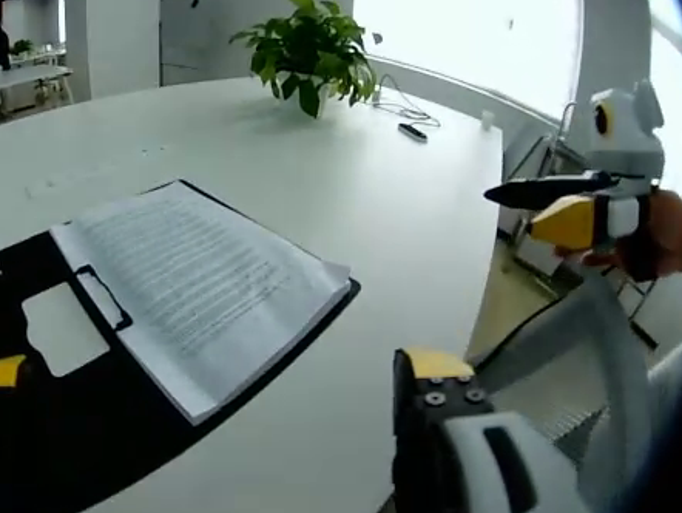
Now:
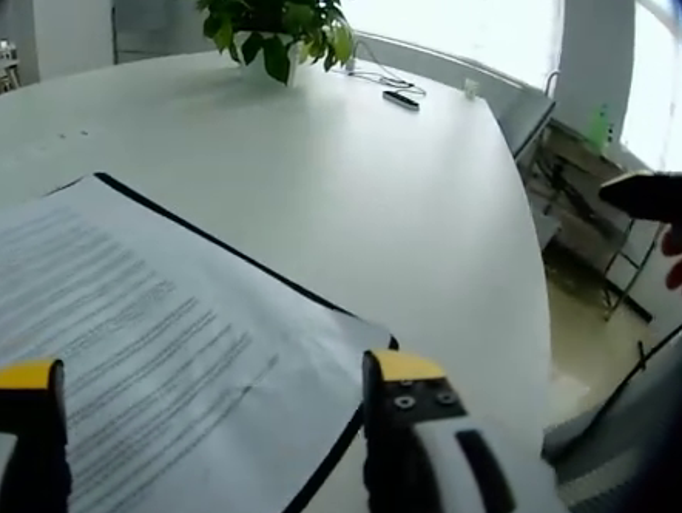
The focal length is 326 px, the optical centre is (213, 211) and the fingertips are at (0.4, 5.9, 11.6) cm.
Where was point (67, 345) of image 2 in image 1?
[183, 267]
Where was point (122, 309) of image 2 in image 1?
[213, 252]
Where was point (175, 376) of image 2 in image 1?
[240, 280]
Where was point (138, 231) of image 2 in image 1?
[216, 215]
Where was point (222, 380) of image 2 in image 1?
[264, 283]
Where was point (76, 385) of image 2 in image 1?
[190, 284]
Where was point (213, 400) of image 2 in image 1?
[259, 290]
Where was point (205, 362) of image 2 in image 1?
[256, 275]
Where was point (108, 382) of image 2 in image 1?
[207, 282]
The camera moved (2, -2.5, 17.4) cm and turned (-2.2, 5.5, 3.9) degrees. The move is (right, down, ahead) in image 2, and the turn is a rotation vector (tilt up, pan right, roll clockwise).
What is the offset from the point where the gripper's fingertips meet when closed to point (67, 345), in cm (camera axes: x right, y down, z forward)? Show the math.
Same point in image 1: (183, 267)
Lens distortion: too large to triangulate
Depth by eye ≈ 15.2 cm
Right of the camera ≈ -7.9 cm
Down from the camera ≈ 7.2 cm
From the fingertips = (right, down, depth) - fingertips = (-7.9, 7.2, 15.2) - (0.4, 5.9, 11.6) = (-8.3, 1.3, 3.6) cm
Between the fingers? no
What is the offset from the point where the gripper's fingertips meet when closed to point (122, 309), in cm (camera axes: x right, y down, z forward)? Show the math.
Same point in image 1: (213, 252)
Lens distortion: too large to triangulate
Depth by eye ≈ 17.4 cm
Right of the camera ≈ -5.1 cm
Down from the camera ≈ 5.6 cm
From the fingertips = (right, down, depth) - fingertips = (-5.1, 5.6, 17.4) - (0.4, 5.9, 11.6) = (-5.5, -0.3, 5.8) cm
Between the fingers? no
